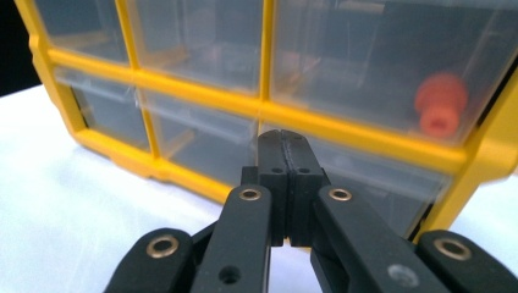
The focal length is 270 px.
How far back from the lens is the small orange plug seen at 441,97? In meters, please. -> about 0.132m
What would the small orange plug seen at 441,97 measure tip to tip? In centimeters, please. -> about 3.3cm
